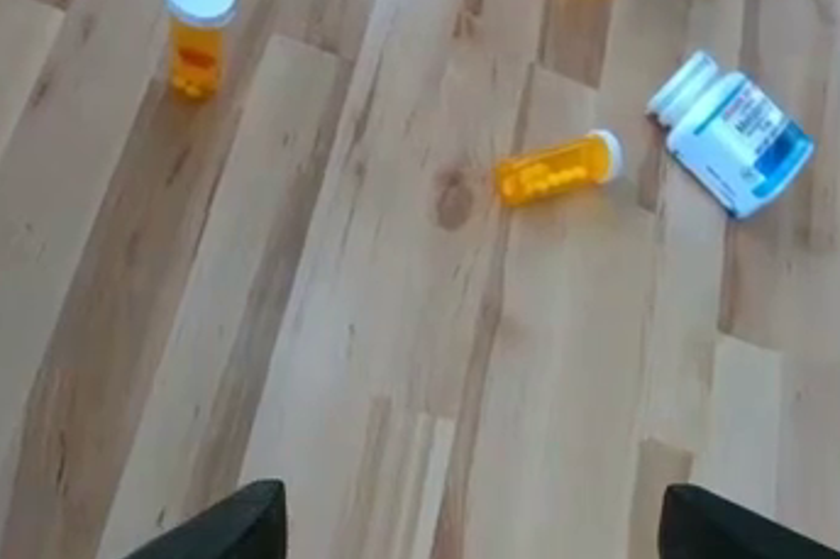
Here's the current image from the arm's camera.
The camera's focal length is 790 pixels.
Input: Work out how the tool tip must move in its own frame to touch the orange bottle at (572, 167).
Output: It needs 6.7 cm to the right, 2.2 cm up and 31.9 cm forward.
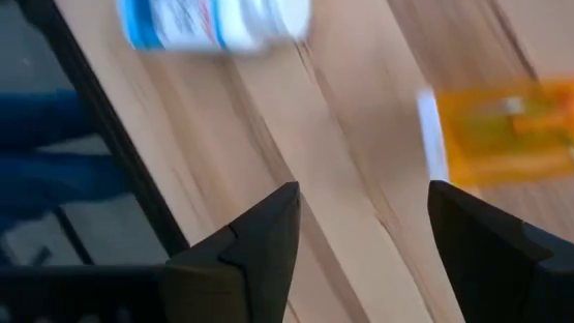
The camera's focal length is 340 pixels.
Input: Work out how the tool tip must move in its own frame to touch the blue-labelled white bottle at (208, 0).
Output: It needs 6.5 cm to the left, 6.1 cm up and 5.5 cm forward.
